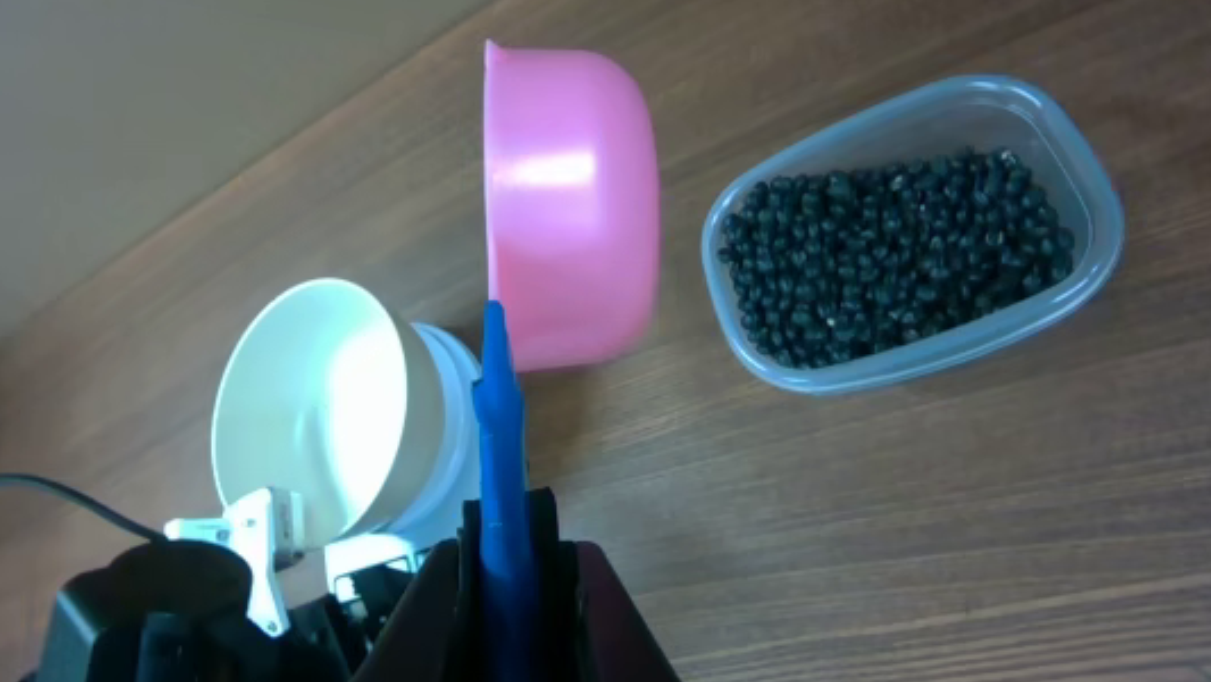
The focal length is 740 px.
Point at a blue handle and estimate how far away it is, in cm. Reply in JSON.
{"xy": [507, 549], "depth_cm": 8.3}
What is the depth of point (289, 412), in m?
0.514
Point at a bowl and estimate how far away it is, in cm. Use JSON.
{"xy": [987, 112], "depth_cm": 32.5}
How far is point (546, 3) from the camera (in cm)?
57.1
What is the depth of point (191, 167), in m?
0.719
